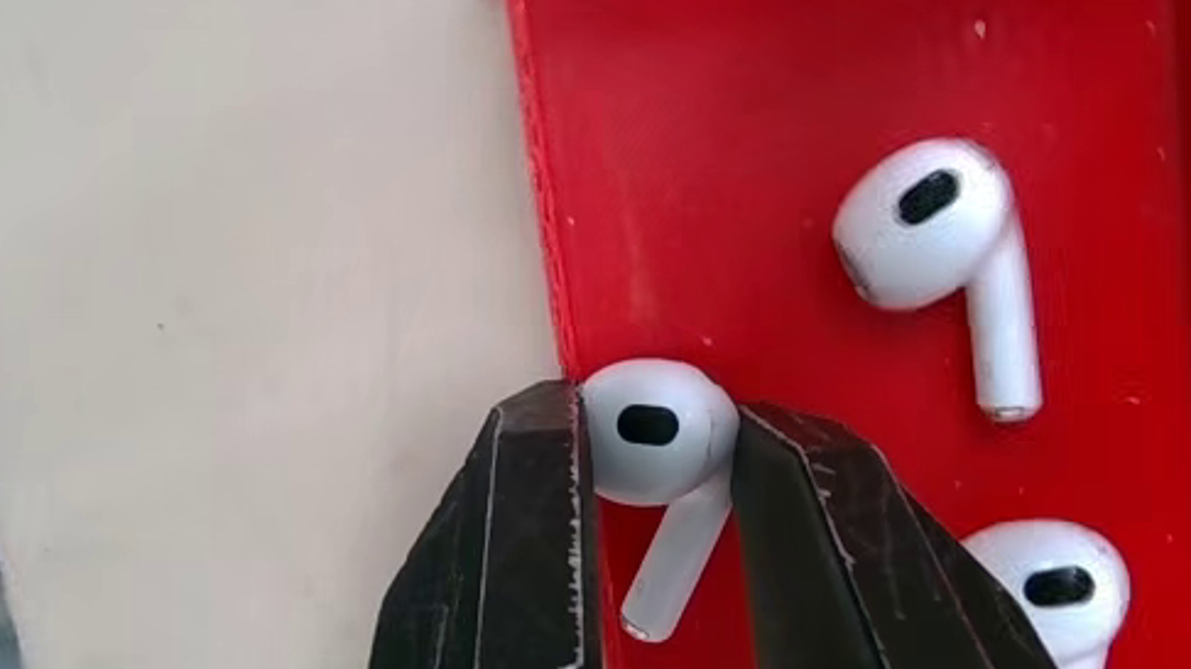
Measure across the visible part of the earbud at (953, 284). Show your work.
Physical size ~ 1.7 cm
Opposite edges: (870, 302), (1028, 268)
Size in pixels = sqrt((1028 - 870)**2 + (302 - 268)**2) = 162 px
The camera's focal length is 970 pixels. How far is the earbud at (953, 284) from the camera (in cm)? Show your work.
Depth = focal length * physical size / size in pixels = 970 * 1.7 / 162 = 10.2 cm
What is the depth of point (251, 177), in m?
0.109
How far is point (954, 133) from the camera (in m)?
0.107
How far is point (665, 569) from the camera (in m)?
0.105
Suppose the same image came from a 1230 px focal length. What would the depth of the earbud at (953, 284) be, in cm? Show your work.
Depth = focal length * physical size / size in pixels = 1230 * 1.7 / 162 = 12.9 cm
